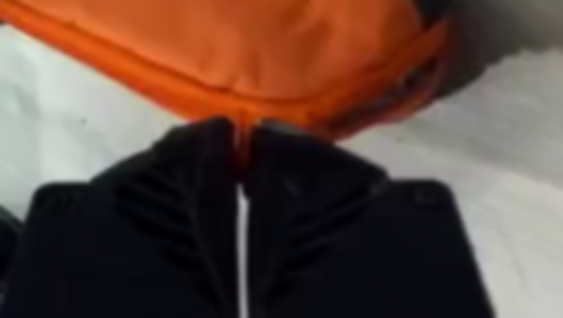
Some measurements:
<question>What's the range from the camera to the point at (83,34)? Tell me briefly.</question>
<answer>Depth: 0.272 metres.</answer>
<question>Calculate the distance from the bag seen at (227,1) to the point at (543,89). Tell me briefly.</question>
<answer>Estimated: 0.115 metres.</answer>
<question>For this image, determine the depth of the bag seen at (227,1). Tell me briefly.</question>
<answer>Around 0.253 metres.</answer>
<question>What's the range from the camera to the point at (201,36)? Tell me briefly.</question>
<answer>0.242 metres.</answer>
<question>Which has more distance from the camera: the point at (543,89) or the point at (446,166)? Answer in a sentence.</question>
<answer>The point at (446,166) is further away.</answer>
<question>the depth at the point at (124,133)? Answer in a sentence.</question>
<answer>That's 0.484 metres.</answer>
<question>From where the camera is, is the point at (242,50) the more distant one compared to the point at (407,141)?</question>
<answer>No</answer>
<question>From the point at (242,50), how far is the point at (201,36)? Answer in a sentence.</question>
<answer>It comes to 0.018 metres.</answer>
